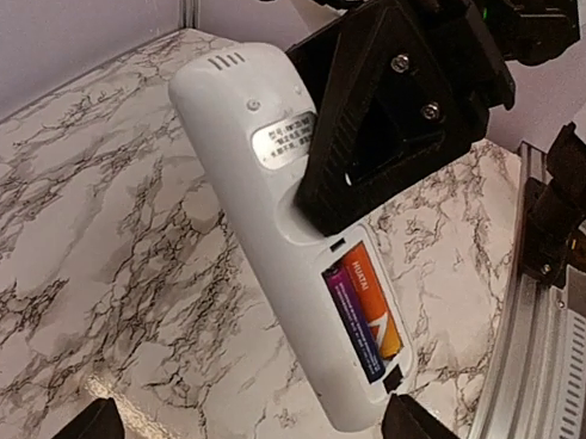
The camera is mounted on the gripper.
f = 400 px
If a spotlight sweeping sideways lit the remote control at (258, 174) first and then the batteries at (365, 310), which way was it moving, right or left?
Right
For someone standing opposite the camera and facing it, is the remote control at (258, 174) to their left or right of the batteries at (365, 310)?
Right
